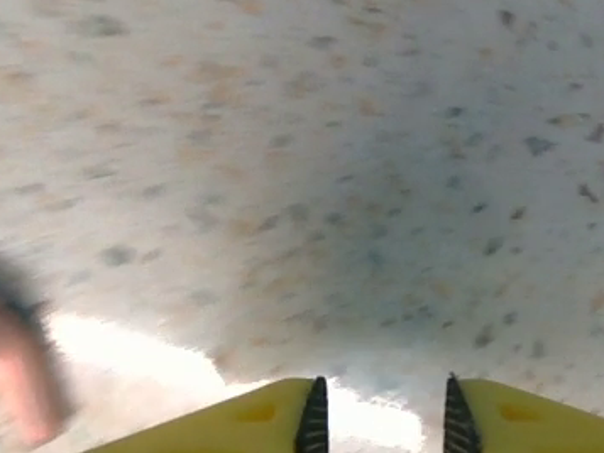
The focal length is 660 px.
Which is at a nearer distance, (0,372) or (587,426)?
(587,426)

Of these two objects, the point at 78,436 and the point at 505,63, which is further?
the point at 78,436

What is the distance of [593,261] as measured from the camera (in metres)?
0.11

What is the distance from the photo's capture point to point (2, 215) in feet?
0.37

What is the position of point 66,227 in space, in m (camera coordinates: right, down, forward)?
(-0.038, 0.000, 0.112)

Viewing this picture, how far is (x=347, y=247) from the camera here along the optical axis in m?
0.11

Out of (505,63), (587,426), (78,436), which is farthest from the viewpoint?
(78,436)

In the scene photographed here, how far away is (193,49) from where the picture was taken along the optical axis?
103 millimetres

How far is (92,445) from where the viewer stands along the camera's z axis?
123 mm

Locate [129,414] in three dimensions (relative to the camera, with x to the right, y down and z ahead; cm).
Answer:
(-2.9, 3.2, 12.1)

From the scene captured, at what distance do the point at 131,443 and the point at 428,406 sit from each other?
5.9 cm

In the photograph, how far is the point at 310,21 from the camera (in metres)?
0.10

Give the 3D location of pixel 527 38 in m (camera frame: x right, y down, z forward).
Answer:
(0.035, -0.030, 0.099)

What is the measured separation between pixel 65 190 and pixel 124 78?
0.02 metres

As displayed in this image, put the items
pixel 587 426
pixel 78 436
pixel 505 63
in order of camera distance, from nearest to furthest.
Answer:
pixel 587 426, pixel 505 63, pixel 78 436

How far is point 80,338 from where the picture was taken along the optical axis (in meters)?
0.12

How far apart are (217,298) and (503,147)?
0.174 feet

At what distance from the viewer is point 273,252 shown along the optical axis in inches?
4.37

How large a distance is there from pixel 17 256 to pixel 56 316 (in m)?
0.01

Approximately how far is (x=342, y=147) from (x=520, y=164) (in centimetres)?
2.9

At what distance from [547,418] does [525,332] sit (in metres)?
0.04

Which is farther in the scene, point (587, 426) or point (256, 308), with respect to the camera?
point (256, 308)

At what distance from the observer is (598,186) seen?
10.5 cm
